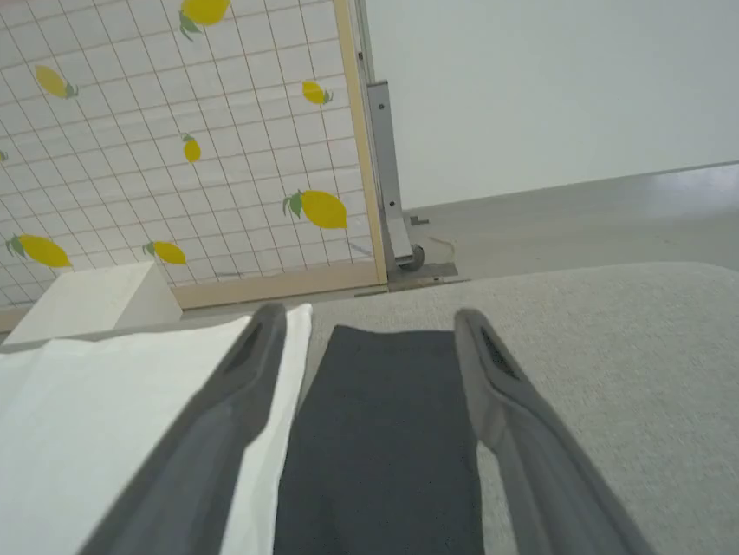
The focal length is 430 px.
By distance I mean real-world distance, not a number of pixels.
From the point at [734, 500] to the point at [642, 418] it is 2.0 inches.
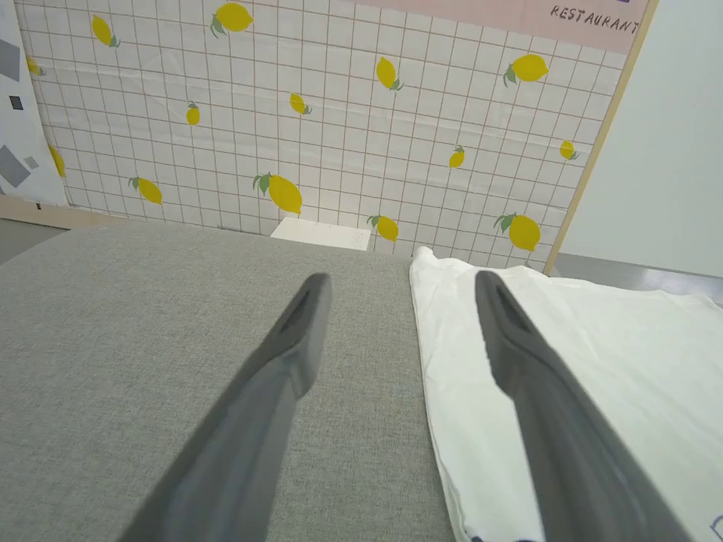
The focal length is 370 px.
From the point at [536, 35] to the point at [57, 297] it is 33.0 inches.
